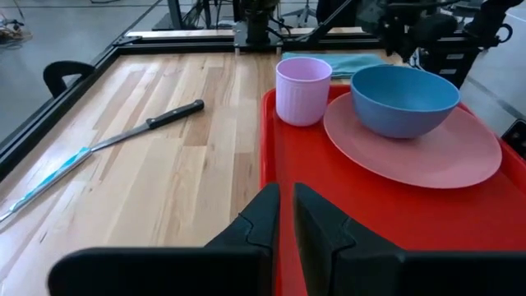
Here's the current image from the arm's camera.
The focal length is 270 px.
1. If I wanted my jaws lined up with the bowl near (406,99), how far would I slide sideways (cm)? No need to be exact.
right by 23 cm
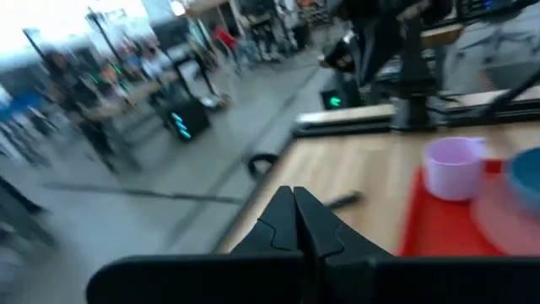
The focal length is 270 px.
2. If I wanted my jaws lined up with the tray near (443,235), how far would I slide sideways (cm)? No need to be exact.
right by 27 cm
